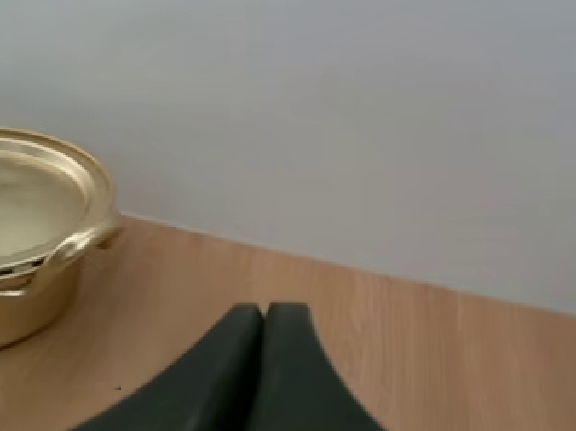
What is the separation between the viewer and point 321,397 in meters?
0.08

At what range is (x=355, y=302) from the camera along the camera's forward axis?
503 mm

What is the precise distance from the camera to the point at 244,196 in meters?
0.53

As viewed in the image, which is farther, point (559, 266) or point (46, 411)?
point (559, 266)

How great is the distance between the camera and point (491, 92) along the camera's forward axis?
0.45 metres

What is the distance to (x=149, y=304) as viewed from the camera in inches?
18.33

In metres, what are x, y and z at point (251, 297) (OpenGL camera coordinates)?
(-0.025, -0.058, -0.489)

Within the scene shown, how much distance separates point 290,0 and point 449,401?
287mm

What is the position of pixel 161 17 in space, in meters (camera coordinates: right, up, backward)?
(-0.090, 0.142, -0.468)

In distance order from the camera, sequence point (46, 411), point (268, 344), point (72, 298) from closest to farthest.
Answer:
1. point (268, 344)
2. point (46, 411)
3. point (72, 298)

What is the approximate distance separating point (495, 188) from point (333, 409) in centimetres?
43.6

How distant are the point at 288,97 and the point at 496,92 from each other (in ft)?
0.49

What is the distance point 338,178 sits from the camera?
1.659ft

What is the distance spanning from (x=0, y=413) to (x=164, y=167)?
21.7cm

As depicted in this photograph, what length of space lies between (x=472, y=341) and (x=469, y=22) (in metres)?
0.23

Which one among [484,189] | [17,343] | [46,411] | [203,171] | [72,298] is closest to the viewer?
[46,411]

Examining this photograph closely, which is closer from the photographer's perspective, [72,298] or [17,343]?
[17,343]

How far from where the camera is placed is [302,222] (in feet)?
1.74

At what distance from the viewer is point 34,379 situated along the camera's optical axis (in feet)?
1.30

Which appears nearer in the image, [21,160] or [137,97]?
[21,160]

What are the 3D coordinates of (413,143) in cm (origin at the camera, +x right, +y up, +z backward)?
(9.3, 5.3, -48.2)

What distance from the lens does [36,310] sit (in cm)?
41.1

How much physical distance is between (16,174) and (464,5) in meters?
0.31
